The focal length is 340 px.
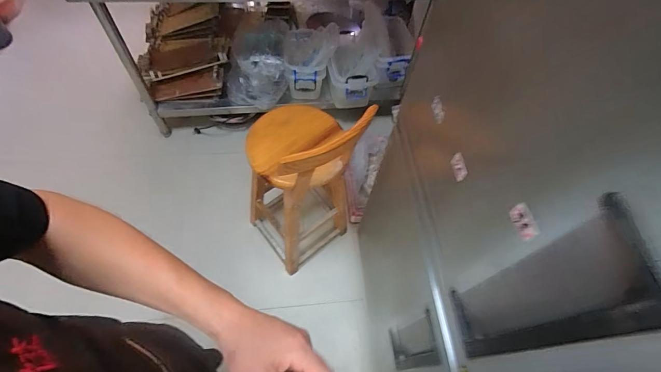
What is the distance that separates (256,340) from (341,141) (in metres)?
0.556

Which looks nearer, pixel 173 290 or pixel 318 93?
pixel 173 290

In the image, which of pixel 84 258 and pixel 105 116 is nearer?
pixel 84 258

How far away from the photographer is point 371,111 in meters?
0.874

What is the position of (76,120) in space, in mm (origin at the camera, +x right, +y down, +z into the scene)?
(-1306, -334, 1760)

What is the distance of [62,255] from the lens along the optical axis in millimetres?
336

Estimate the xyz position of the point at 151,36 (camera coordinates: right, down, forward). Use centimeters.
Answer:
(-92.8, -77.7, 178.0)

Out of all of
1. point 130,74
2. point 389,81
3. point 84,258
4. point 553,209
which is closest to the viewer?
point 84,258

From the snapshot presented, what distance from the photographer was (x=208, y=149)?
1.737 metres

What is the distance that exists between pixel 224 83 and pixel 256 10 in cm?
62.4

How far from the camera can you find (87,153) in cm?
176.1

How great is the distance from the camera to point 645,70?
2.607ft

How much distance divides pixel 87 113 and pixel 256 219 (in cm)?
106.8

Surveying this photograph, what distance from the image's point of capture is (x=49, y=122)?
1.771 m

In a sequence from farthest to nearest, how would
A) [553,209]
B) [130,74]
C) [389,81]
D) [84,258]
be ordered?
[389,81] > [130,74] > [553,209] > [84,258]

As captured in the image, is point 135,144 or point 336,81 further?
point 135,144

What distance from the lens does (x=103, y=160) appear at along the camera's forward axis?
176.4 centimetres

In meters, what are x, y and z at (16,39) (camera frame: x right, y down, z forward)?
(-1.889, -0.880, 2.066)

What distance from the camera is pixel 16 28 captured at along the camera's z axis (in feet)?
6.809

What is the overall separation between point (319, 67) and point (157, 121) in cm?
83.1

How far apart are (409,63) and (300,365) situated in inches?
59.61

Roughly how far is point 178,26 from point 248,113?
2.053ft

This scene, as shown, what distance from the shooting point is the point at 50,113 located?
179.5 centimetres
